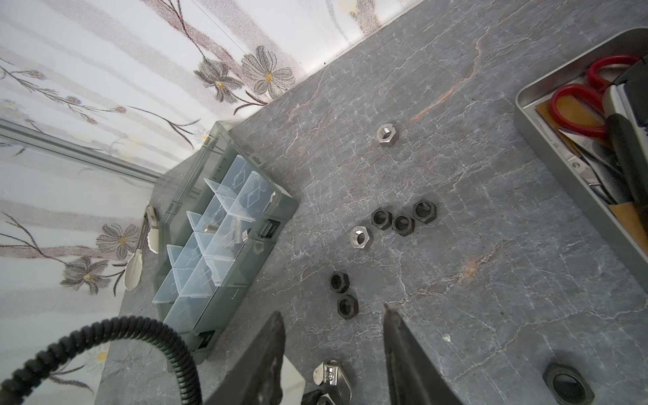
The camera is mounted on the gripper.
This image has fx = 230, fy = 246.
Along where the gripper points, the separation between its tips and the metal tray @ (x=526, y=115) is 12.9 centimetres.
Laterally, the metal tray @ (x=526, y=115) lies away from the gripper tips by 15.9 centimetres to the right.
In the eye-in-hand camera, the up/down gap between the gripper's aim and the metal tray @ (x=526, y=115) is 5.7 centimetres up.
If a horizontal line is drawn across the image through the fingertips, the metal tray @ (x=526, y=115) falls above it.
